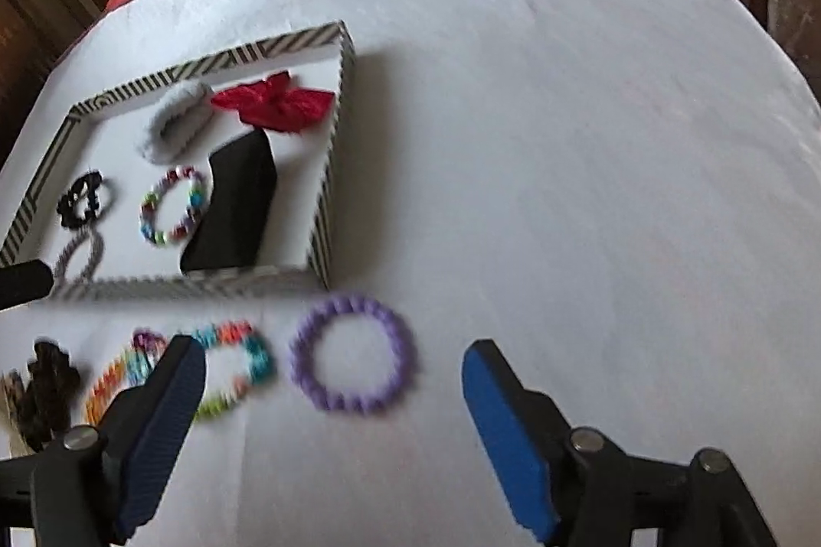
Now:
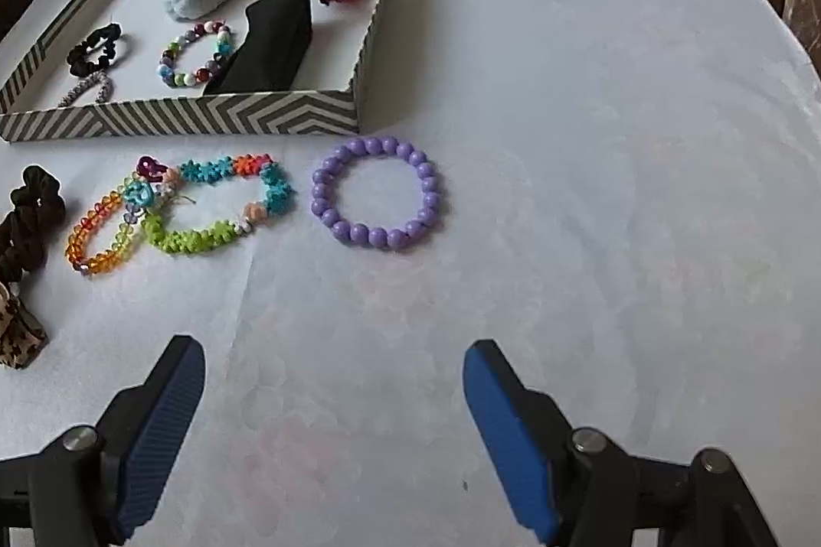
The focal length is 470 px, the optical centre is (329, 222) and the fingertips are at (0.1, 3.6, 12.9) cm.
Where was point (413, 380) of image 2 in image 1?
[397, 532]
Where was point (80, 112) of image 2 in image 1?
[74, 285]
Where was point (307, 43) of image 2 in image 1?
[272, 190]
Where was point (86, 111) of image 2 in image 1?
[79, 284]
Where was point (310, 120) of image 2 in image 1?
[280, 284]
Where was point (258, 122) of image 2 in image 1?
[234, 290]
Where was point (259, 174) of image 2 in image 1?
[241, 343]
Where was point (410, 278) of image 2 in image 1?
[387, 440]
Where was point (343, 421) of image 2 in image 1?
out of view
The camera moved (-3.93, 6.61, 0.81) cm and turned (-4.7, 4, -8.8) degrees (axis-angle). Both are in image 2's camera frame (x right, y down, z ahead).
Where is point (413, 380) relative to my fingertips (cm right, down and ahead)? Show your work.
Same point in image 1: (397, 532)
Lens distortion: too large to triangulate
Estimated depth ≈ 19.2 cm
Right of the camera ≈ 3.6 cm
Down from the camera ≈ 6.8 cm
From the fingertips = (right, down, depth) − fingertips = (3.6, 6.8, 19.2) − (0.1, 3.6, 12.9) = (3.5, 3.2, 6.3) cm
Between the fingers? no
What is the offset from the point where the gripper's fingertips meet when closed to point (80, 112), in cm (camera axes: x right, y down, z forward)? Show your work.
Same point in image 1: (74, 285)
Lens distortion: too large to triangulate
Estimated depth ≈ 28.6 cm
Right of the camera ≈ -17.2 cm
Down from the camera ≈ -7.6 cm
From the fingertips = (right, down, depth) − fingertips = (-17.2, -7.6, 28.6) − (0.1, 3.6, 12.9) = (-17.3, -11.2, 15.7) cm
Between the fingers? no
